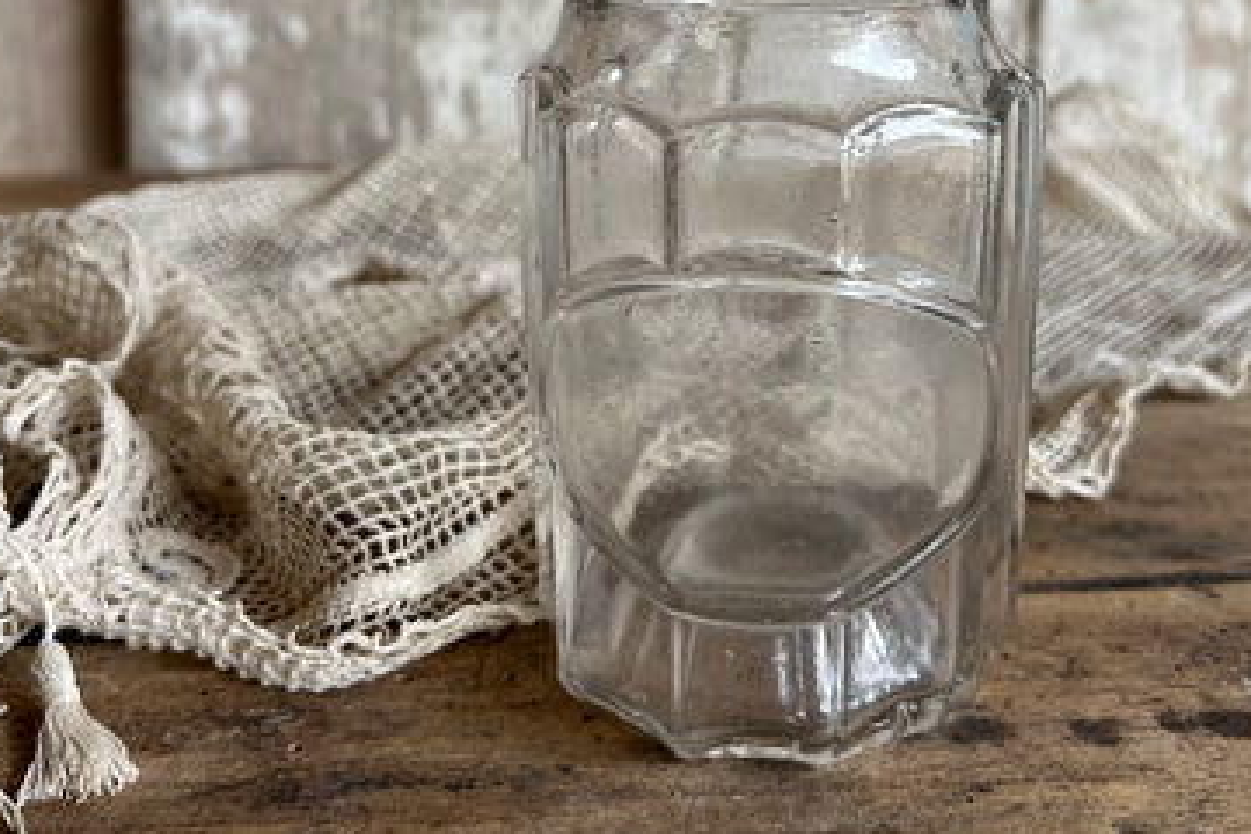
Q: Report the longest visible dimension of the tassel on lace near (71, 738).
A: roughly 0.027 metres
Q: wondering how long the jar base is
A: roughly 0.073 metres
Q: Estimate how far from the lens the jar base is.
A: roughly 0.522 metres
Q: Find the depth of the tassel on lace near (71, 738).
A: roughly 0.514 metres
